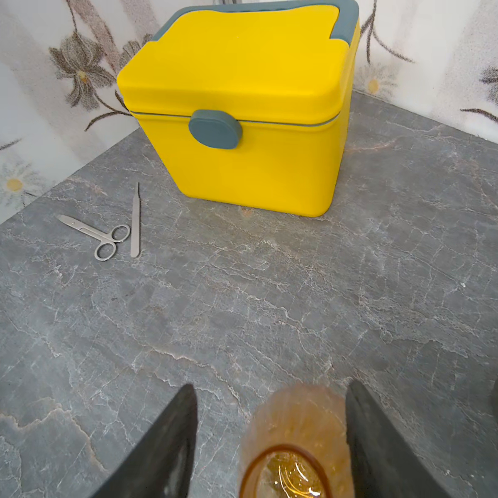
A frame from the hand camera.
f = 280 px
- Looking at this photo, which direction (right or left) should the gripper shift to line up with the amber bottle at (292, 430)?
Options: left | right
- right
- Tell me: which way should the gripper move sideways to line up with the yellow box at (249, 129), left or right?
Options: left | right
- left
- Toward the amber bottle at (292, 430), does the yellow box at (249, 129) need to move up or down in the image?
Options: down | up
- down
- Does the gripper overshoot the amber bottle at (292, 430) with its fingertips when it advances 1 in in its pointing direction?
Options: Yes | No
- No
